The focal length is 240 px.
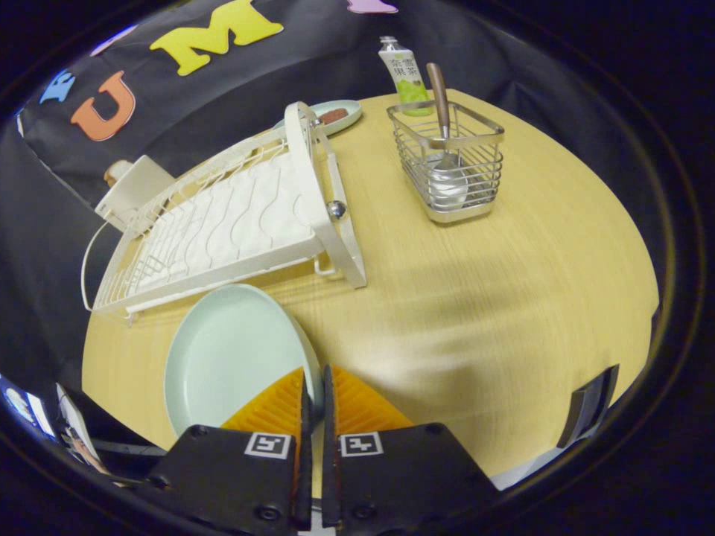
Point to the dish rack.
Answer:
(237, 223)

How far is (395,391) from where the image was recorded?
0.442 ft

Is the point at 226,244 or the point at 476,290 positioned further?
the point at 226,244

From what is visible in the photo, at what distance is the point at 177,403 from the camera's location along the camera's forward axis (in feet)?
0.451

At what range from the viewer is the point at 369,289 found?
186 millimetres

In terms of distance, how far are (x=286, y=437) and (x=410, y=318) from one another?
0.408 feet

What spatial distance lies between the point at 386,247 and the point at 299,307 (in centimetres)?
9.3

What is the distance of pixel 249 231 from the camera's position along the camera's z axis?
25.6 centimetres

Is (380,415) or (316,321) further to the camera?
(316,321)

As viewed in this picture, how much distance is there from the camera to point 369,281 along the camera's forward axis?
0.624ft

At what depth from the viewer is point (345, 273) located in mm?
163

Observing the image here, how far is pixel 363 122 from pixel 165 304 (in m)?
0.509

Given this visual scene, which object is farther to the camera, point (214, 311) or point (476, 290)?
point (214, 311)

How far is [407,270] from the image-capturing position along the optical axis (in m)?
0.188

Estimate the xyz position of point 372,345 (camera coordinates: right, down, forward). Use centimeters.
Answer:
(1.1, 6.1, 15.9)

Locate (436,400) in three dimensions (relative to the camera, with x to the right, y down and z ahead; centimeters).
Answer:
(5.5, 9.5, 12.4)

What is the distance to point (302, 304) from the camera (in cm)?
19.1

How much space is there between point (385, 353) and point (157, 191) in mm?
626
